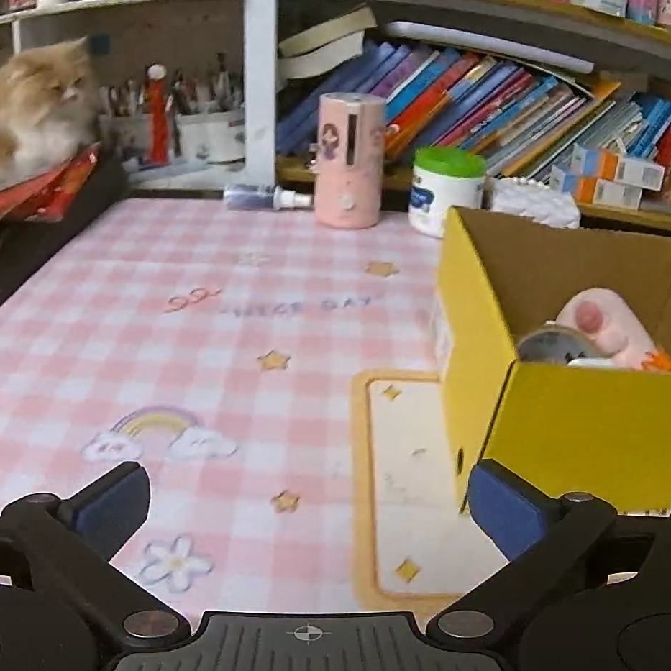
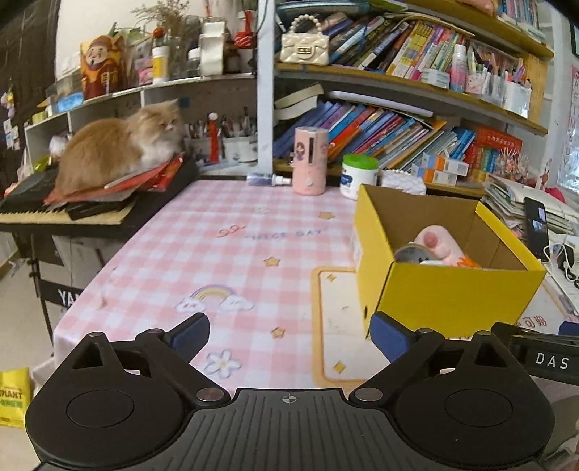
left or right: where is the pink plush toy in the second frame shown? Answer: right
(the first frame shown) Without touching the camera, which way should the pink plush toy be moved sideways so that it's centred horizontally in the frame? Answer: left
